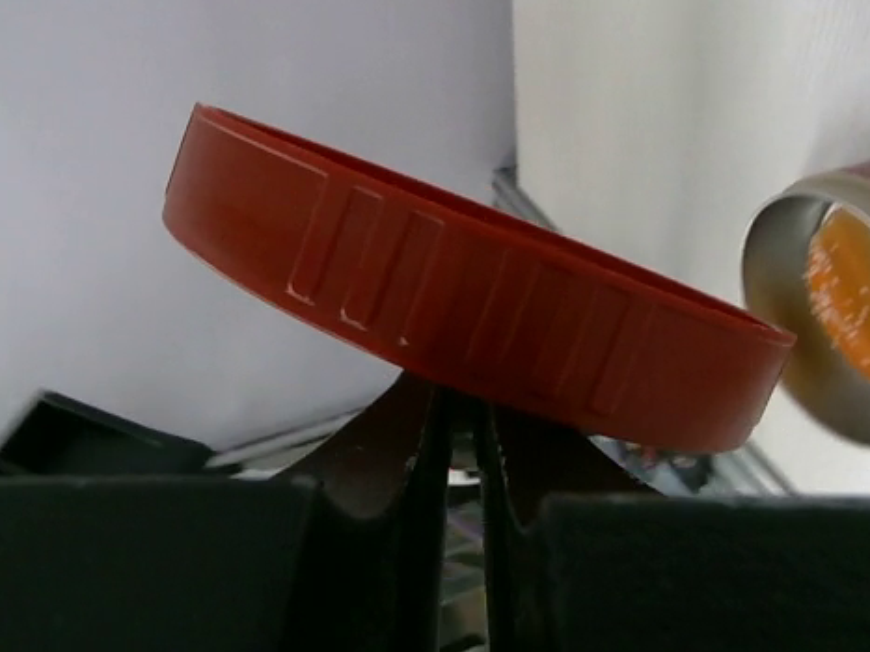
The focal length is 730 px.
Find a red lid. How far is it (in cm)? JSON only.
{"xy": [474, 298], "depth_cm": 8.7}
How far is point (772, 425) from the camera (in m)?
0.447
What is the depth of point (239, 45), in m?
0.651
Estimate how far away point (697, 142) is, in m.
0.446
